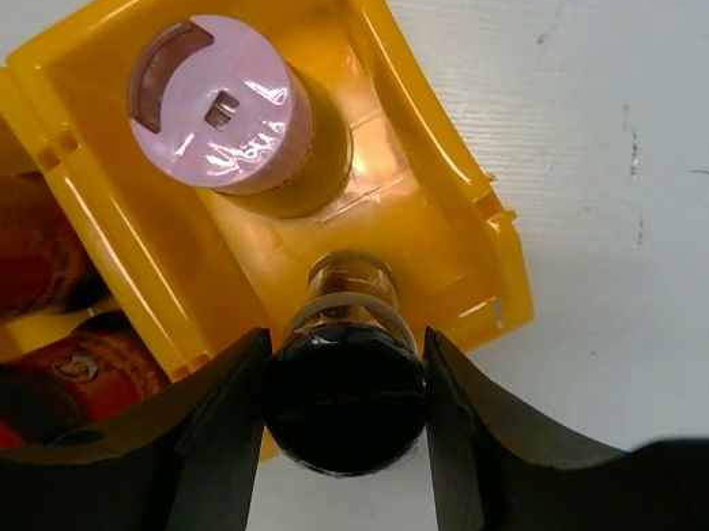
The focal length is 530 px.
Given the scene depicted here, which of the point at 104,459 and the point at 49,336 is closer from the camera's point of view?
the point at 104,459

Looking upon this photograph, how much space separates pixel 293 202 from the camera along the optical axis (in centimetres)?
20.9

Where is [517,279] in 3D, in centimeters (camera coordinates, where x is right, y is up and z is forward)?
(5.9, -0.5, 19.1)

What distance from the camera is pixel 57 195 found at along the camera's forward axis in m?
0.18

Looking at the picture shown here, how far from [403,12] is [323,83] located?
0.159 feet

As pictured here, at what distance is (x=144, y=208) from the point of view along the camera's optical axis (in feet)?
0.64

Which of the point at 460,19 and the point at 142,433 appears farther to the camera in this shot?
the point at 460,19

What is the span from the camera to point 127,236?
0.18 meters

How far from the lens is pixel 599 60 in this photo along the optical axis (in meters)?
0.24

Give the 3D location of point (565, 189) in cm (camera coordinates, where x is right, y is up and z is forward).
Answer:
(9.9, 3.5, 24.7)

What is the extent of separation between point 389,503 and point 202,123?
212 millimetres

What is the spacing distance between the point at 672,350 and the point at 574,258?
0.07 m

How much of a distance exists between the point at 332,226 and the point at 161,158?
0.380 feet

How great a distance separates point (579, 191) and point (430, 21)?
104 mm

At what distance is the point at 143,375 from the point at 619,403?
0.724ft

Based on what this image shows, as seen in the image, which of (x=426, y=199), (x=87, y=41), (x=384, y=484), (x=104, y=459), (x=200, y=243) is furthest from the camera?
(x=384, y=484)

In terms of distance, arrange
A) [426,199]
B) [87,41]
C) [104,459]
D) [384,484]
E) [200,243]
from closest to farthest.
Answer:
[104,459], [87,41], [200,243], [426,199], [384,484]

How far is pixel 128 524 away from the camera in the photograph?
6.2cm

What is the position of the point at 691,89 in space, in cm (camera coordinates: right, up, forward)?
(15.4, 8.0, 23.9)

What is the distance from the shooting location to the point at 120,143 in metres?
0.20

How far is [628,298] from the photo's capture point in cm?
25.0

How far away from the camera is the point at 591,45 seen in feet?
0.79

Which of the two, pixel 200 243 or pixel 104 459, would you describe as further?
pixel 200 243
